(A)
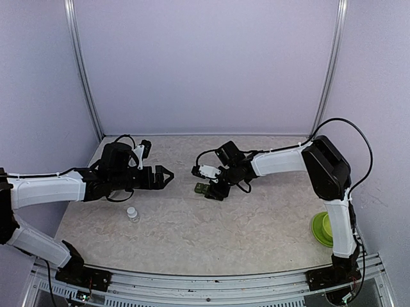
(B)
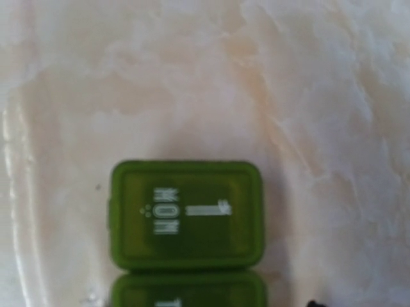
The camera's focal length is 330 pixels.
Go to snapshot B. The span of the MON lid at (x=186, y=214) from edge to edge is 2.8cm.
